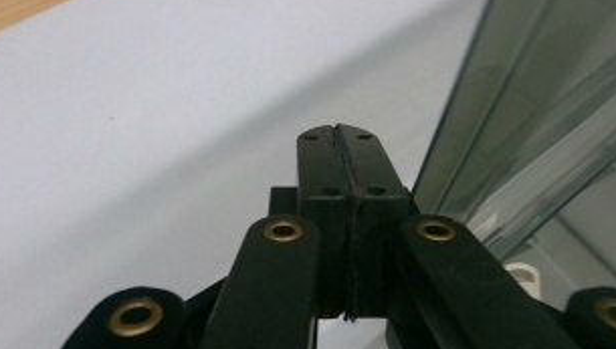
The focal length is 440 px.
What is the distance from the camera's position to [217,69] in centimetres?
21.3

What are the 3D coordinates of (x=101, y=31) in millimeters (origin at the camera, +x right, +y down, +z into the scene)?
(-103, -72, 218)

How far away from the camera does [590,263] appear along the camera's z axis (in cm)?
18.3

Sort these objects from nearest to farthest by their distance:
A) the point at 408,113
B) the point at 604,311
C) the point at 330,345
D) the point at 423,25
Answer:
the point at 604,311 < the point at 330,345 < the point at 408,113 < the point at 423,25

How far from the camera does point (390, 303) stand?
3.38 inches

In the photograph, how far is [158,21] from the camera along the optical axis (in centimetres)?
22.3

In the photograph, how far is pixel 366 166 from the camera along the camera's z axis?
0.321ft

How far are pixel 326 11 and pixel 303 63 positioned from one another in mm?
38

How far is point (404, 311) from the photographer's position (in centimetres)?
7.9

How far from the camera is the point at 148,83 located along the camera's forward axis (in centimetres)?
20.6

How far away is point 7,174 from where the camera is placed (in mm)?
181

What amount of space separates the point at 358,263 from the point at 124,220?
4.85 inches

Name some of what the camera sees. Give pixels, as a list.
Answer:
- lid (584,71)

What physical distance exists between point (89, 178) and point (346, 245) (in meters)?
0.138

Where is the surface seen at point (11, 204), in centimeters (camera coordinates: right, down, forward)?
(-12.1, 1.2, 17.5)

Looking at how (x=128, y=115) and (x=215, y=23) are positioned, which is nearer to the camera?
(x=128, y=115)

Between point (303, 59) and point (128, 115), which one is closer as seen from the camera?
point (128, 115)

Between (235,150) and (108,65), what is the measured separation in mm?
78
